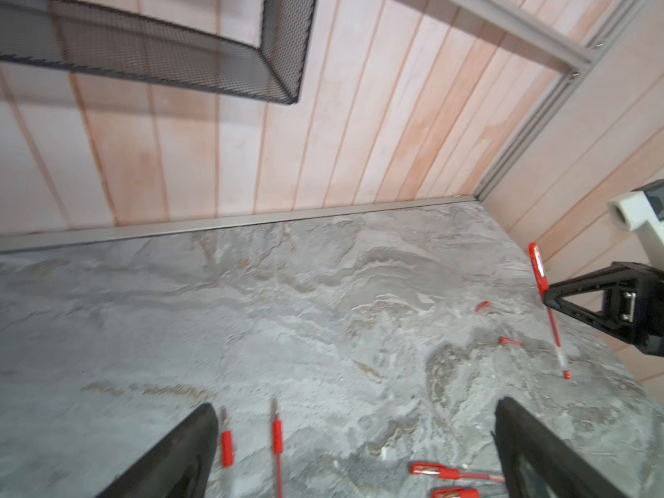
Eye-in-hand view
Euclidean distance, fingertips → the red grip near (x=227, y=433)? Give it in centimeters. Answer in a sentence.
From the end effector fingertips to the red grip near (x=227, y=433) it is 27.1 cm.
